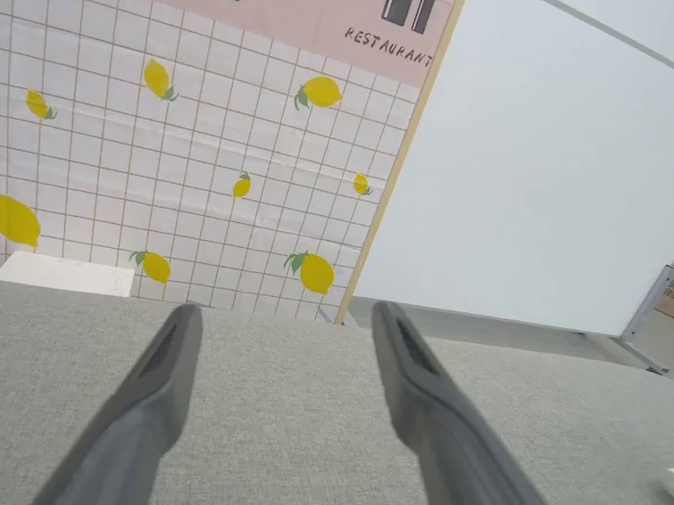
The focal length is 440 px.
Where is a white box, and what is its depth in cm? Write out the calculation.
Location: (66, 273)
Edge pixels: (2, 264), (131, 285)
Span in pixels = sqrt((131 - 2)^2 + (285 - 264)^2) = 131 px
Physical span: about 22.8 cm
Distance from the camera = focal length * physical span / span in pixels = 440 * 22.8 / 131 = 76.6 cm
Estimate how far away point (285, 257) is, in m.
0.931
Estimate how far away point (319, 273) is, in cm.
96.1
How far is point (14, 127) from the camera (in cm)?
72.8
